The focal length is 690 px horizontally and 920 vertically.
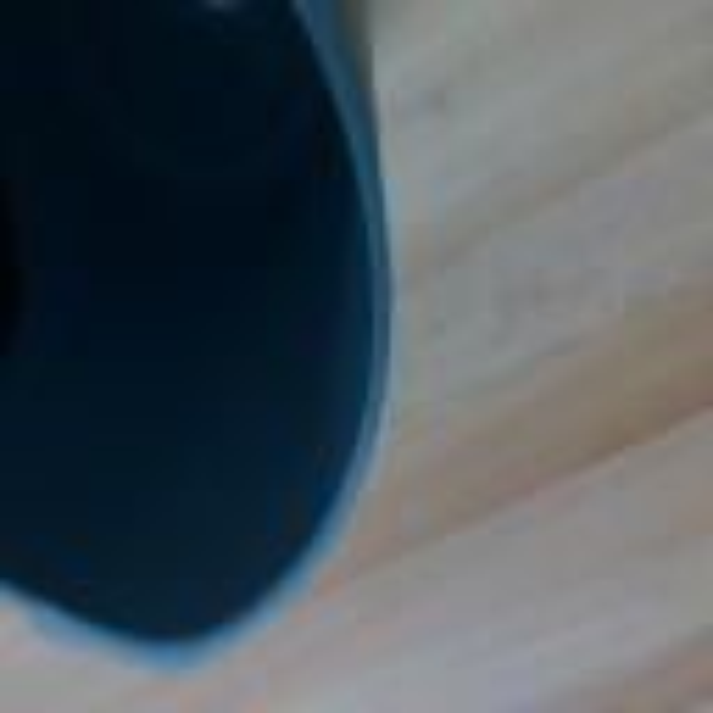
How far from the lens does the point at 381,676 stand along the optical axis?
24.6 centimetres

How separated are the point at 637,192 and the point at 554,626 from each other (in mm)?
119

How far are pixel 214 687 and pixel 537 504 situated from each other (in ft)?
0.41

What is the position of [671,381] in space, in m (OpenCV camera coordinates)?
(0.087, 0.006, 0.193)

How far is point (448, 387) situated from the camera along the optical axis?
193 mm

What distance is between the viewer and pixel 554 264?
0.583 feet

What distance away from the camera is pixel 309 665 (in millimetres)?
243

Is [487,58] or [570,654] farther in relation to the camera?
[570,654]

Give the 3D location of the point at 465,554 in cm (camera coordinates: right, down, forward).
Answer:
(3.4, 4.8, 22.1)

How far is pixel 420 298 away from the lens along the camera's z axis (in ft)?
0.59

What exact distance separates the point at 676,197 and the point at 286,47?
0.10 meters

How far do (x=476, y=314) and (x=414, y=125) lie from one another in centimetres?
4.3

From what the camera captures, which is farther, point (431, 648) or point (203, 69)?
point (431, 648)

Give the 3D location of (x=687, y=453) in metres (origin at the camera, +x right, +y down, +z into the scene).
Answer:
(0.097, 0.022, 0.204)

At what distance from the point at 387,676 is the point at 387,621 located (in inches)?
0.86

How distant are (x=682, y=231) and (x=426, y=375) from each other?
2.77 inches

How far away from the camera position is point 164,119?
156mm

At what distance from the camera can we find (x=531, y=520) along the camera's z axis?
215mm

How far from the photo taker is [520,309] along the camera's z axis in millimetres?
183

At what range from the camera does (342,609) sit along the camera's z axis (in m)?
0.23

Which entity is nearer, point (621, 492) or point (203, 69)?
point (203, 69)
